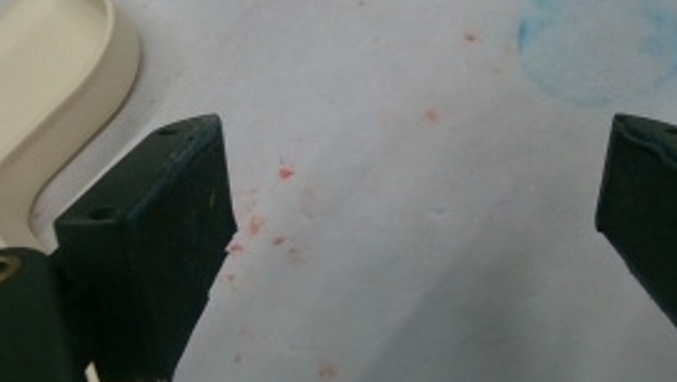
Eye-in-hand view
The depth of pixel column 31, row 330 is 7 cm.
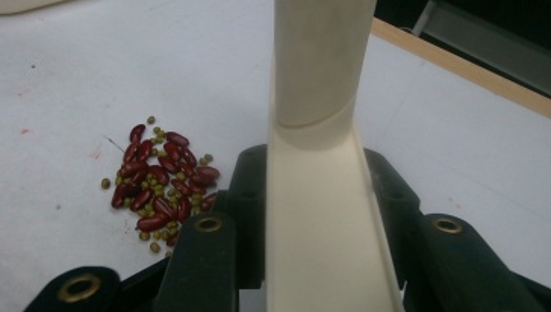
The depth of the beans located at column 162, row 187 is 18 cm.
